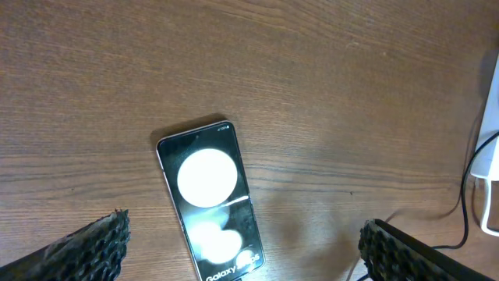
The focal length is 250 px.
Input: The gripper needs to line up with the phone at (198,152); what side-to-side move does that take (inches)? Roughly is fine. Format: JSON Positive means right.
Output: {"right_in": -2}
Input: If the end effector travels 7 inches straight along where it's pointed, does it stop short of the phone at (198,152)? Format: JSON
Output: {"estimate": false}
